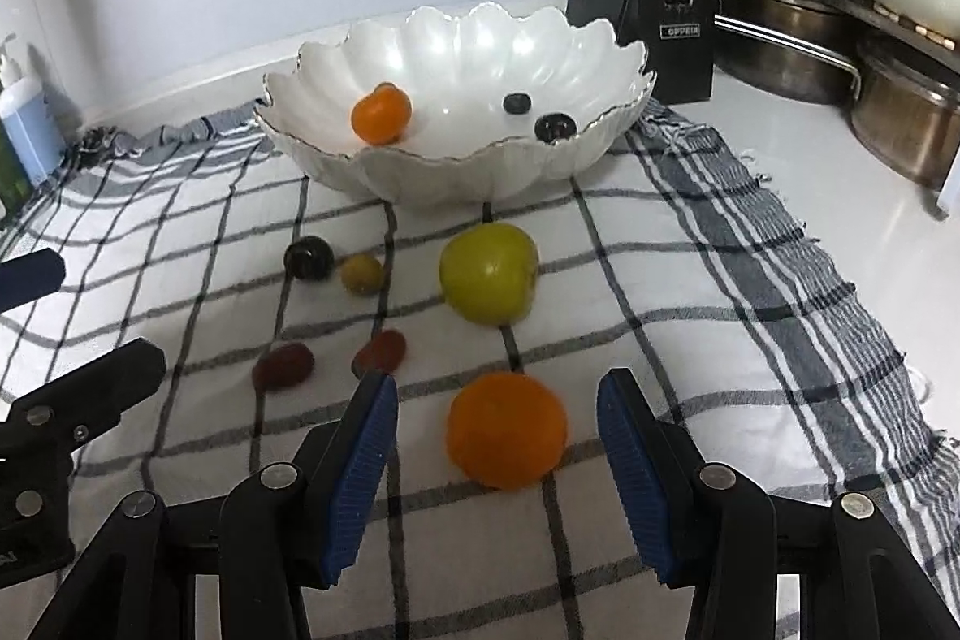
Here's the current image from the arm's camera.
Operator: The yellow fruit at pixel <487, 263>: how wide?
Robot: I'd say 4.4 cm.
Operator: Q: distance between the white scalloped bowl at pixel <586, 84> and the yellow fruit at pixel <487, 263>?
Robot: Somewhere around 22.3 cm.
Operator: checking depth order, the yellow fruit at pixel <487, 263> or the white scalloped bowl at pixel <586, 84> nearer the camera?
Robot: That would be the yellow fruit.
